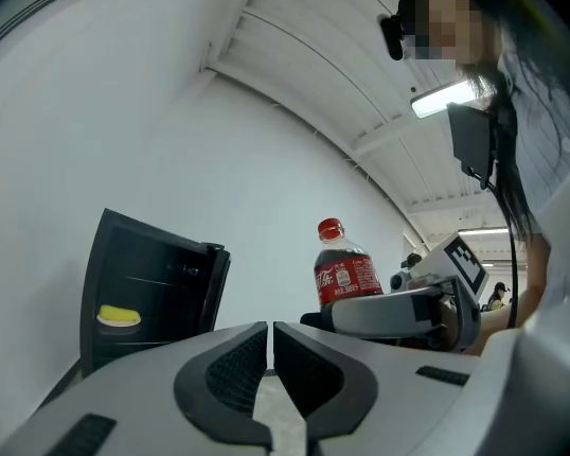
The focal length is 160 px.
distant one of point (x=332, y=139), point (x=256, y=165): point (x=332, y=139)
point (x=270, y=162) depth: 5 ft
point (x=290, y=179) depth from viewpoint: 5 ft
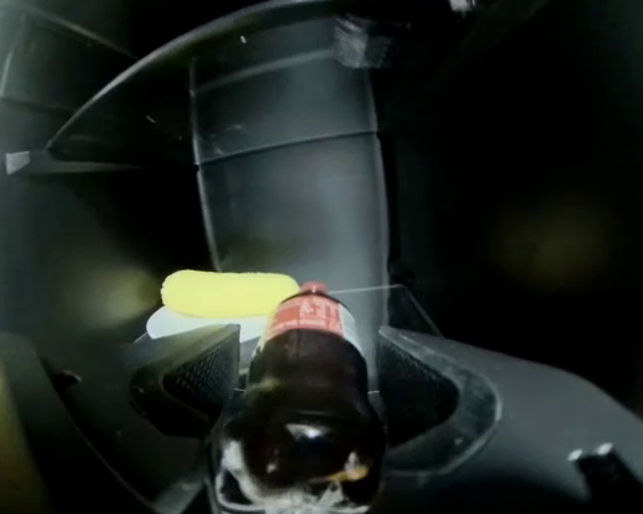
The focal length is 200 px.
point (x=302, y=229) depth from viewpoint: 1 ft
